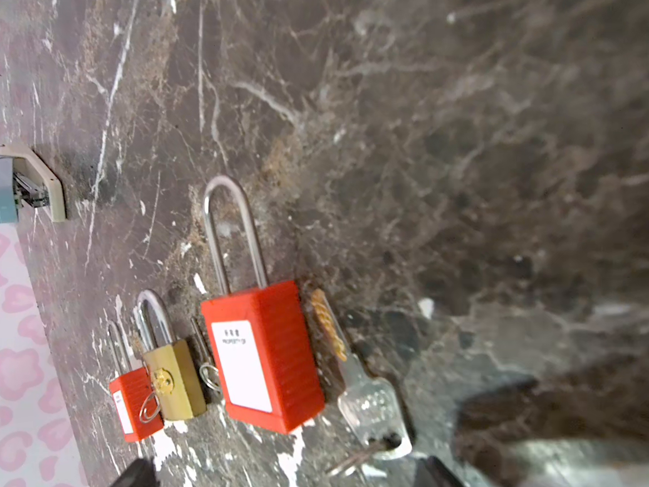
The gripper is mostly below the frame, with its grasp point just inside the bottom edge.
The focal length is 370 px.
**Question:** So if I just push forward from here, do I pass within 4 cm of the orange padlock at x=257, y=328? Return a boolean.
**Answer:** true

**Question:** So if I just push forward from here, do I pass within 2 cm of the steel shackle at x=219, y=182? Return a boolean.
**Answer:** false

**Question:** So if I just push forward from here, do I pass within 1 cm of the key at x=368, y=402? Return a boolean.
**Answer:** false

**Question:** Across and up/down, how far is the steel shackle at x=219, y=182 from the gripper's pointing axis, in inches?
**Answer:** 0.8 in to the left, then 2.0 in up

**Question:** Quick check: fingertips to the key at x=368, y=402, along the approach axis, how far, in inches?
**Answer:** 1.0 in

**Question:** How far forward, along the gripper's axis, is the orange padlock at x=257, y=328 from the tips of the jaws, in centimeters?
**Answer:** 3.9 cm

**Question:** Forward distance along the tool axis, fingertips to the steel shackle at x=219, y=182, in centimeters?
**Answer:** 7.3 cm

